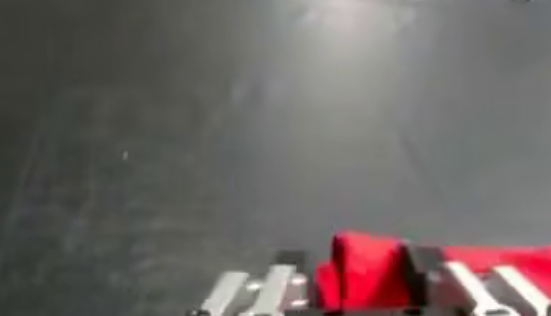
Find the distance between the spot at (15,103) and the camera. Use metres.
0.314m or so.
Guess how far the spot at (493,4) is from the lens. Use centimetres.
The depth is 52.2cm.
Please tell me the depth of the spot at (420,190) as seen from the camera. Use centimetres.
About 29.7cm.
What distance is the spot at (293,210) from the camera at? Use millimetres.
Its depth is about 274mm.
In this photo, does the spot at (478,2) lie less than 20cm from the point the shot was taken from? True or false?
False.
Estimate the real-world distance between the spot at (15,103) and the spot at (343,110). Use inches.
The distance is about 7.4in.
